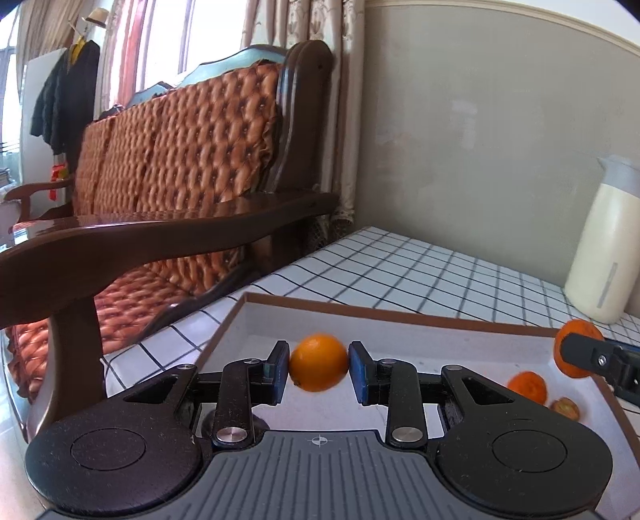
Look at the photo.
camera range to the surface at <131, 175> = 786 millimeters
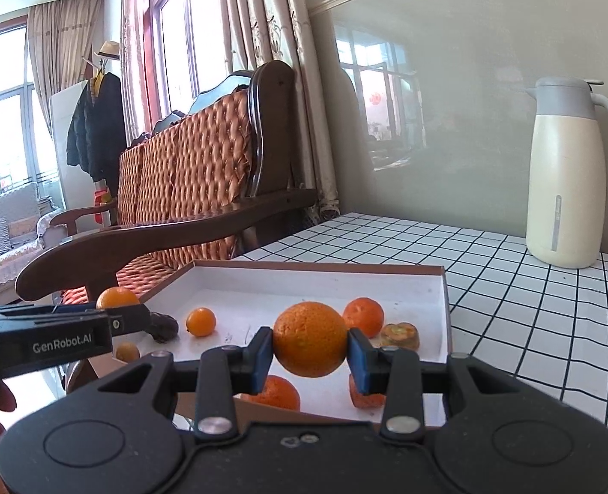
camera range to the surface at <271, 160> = 728 millimeters
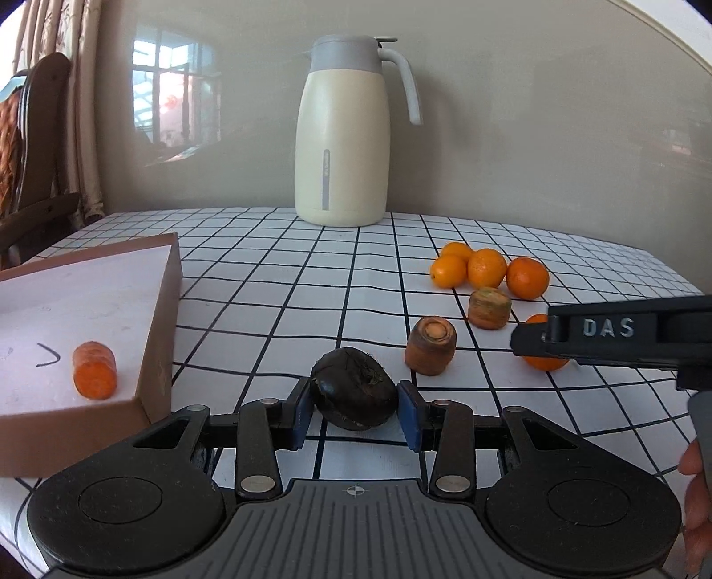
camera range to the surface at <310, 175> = 404 millimeters
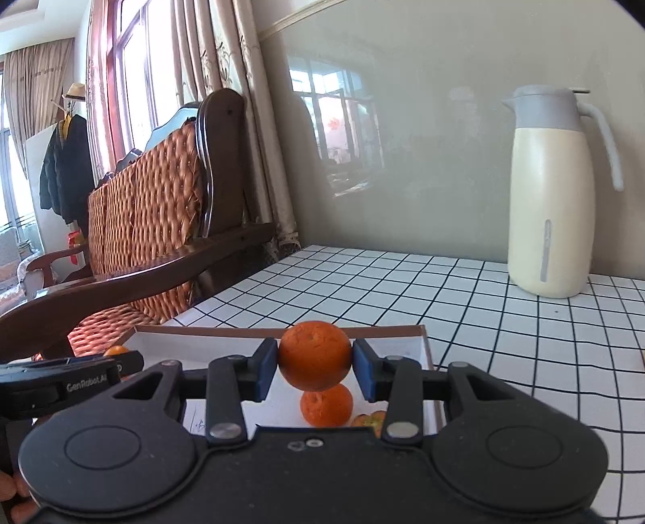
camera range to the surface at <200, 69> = 625 millimeters
